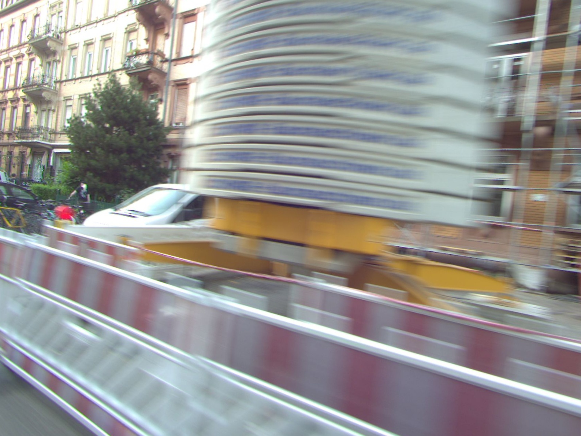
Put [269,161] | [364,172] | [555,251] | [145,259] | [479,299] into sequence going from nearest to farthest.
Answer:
[364,172] < [269,161] < [145,259] < [479,299] < [555,251]

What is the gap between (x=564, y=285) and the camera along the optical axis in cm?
927

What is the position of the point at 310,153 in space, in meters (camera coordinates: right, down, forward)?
(0.19, -0.57, 3.34)

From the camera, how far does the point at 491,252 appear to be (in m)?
10.8

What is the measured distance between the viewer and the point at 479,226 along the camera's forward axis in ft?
10.9

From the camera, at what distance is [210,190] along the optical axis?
13.0ft

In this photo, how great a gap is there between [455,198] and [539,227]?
8.83m

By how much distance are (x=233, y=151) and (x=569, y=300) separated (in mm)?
9470

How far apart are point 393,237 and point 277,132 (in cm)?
151

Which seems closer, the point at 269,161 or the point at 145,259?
the point at 269,161

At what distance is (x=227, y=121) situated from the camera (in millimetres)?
3856

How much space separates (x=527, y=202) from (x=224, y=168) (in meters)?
10.3

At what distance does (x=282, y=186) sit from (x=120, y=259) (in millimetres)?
2008

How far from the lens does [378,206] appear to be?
3202 mm

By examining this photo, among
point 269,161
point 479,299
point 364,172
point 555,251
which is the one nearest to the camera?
point 364,172

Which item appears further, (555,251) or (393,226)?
(555,251)

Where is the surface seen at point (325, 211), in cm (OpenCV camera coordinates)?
(33, -6, 333)

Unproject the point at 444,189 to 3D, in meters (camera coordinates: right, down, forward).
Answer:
(1.42, -0.25, 3.25)

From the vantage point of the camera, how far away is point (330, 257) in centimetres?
351

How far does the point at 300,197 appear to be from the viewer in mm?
3354

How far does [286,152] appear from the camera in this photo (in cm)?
342

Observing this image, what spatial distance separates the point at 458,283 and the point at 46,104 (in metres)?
32.4

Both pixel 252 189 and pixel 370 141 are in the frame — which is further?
pixel 252 189
